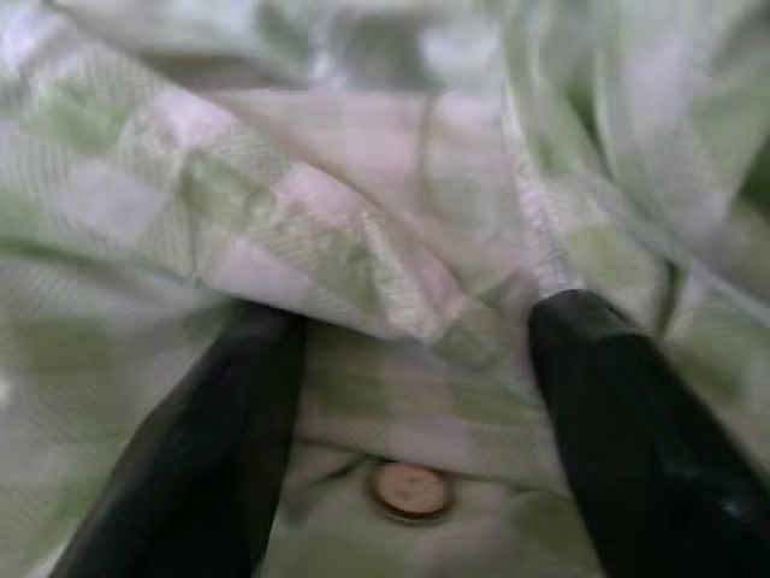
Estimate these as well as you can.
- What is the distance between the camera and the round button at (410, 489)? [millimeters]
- The camera is separated from the round button at (410, 489) by 87 mm.
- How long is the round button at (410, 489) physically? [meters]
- End to end, the round button at (410, 489) spans about 0.015 m.
